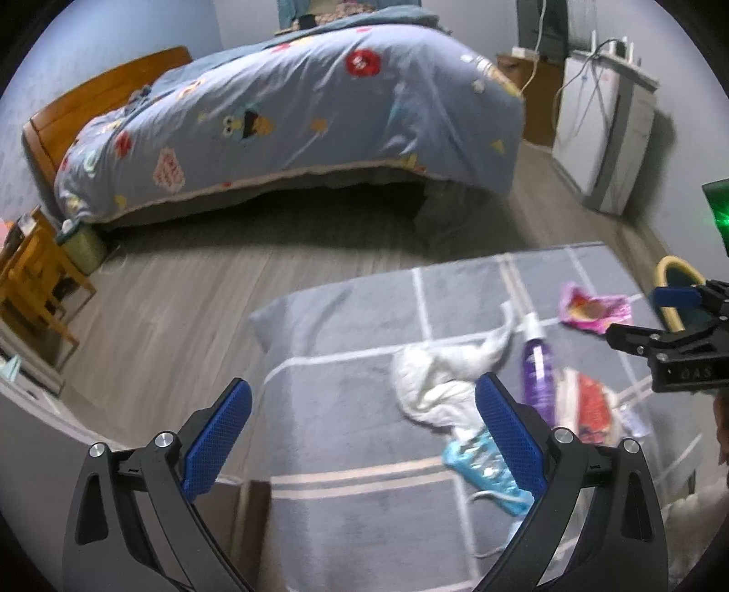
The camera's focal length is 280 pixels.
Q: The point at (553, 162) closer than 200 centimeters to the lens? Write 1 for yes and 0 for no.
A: 1
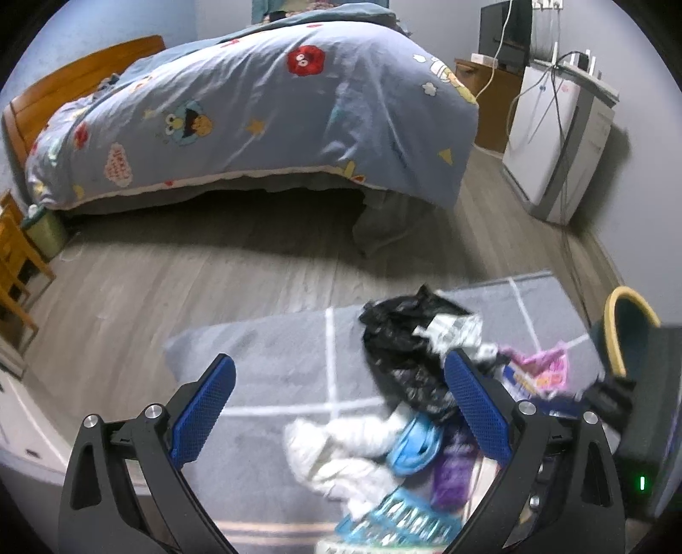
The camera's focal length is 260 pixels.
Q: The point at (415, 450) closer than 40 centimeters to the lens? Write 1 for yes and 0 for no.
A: 1
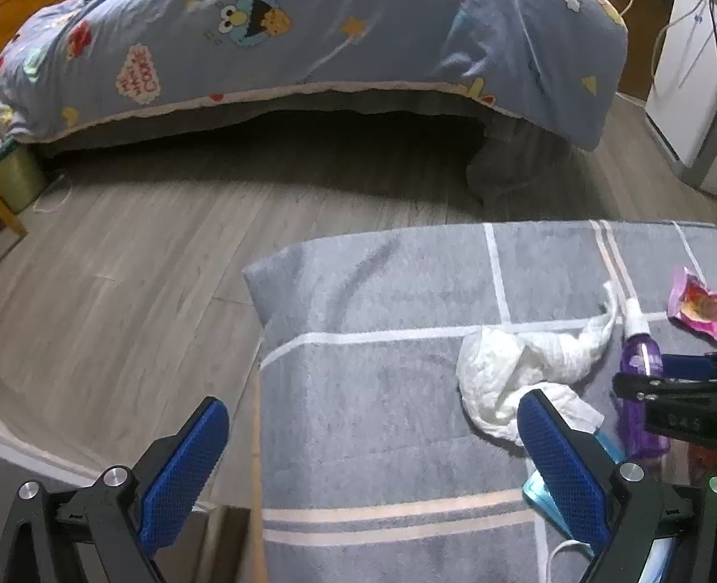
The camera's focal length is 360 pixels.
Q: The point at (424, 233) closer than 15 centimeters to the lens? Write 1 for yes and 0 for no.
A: 0
